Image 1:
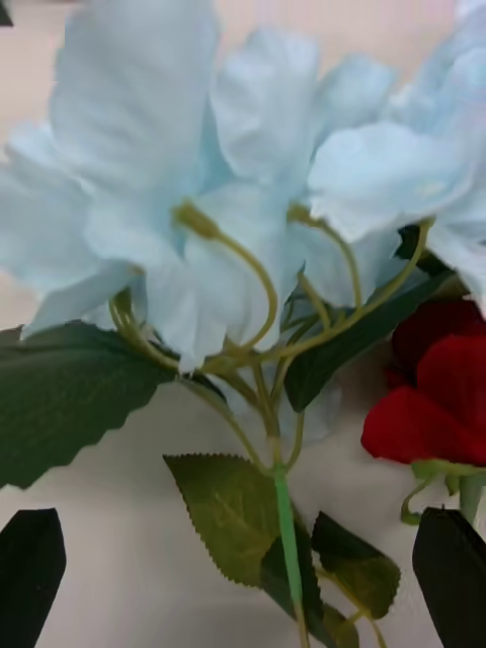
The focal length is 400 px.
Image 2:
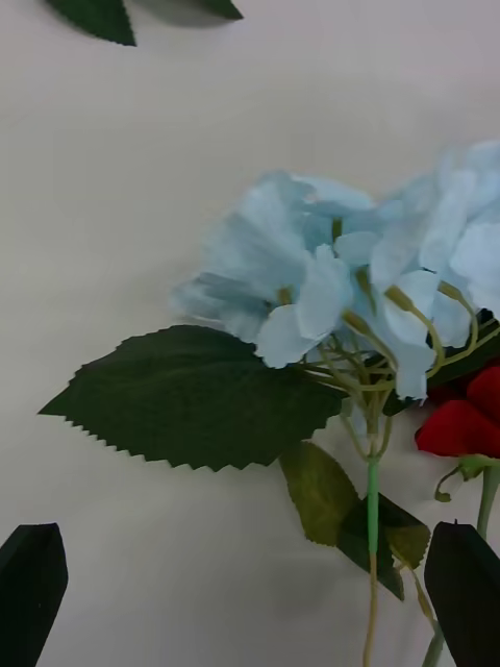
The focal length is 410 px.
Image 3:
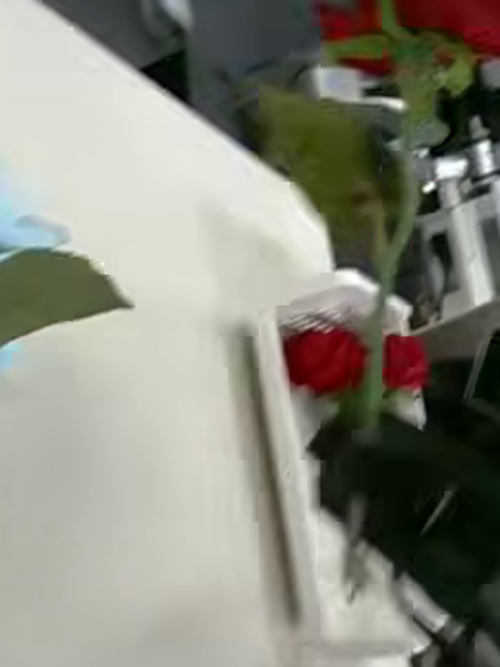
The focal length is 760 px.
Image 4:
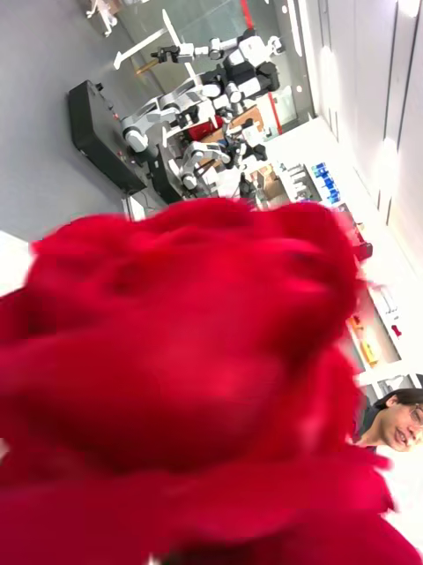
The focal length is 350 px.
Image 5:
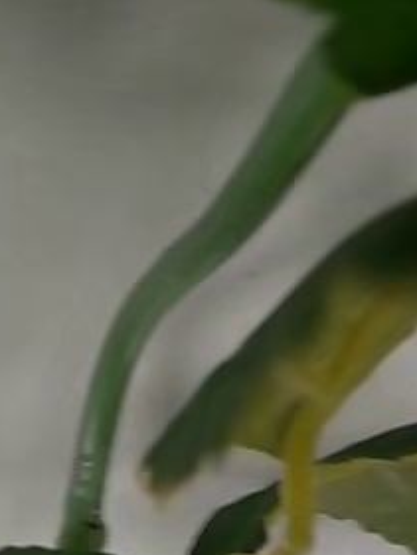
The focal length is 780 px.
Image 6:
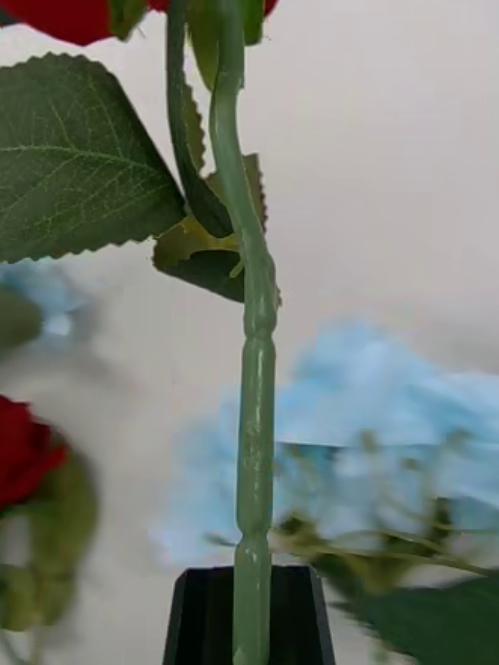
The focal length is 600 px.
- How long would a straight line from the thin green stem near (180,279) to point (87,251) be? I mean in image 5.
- roughly 1.1 centimeters
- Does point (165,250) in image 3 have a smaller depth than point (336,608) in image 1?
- no
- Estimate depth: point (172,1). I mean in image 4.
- roughly 452.0 centimeters
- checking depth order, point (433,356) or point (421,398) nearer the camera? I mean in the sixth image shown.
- point (421,398)
